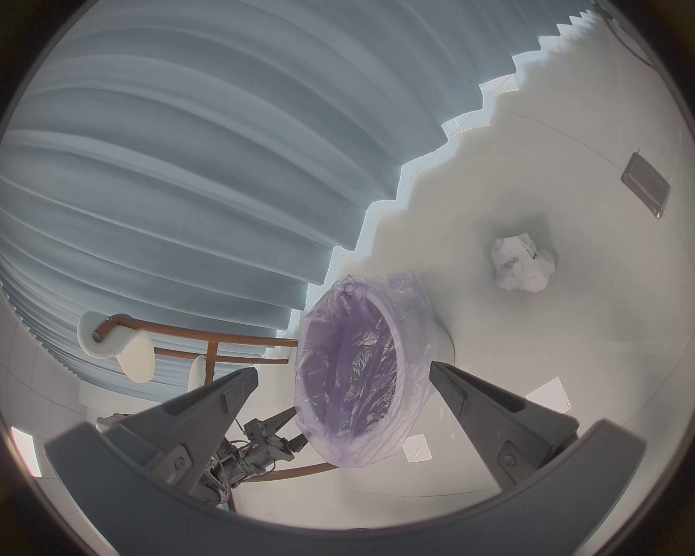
Q: Let me know the depth of the point at (420, 439). In cm, please. Round it.
A: 32 centimeters.
Q: Who's closer to the camera, the point at (499, 263) or the point at (302, 222)?
A: The point at (499, 263).
Q: Depth order question: does the point at (490, 144) come after the point at (297, 286) going away from the camera? Answer yes or no.
A: No.
Q: does the point at (397, 233) sit further than 23 centimeters away from the lens
Answer yes or no.
A: Yes.
Q: Distance between the point at (397, 233) and the point at (490, 144) please
In cm, please. Round it.
A: 36 centimeters.
Q: Camera distance of the point at (409, 247)? In cm, please. Round it.
A: 49 centimeters.
Q: Quick check: how far is the point at (499, 263) from the point at (409, 247)? In cm, please. Round it.
A: 25 centimeters.
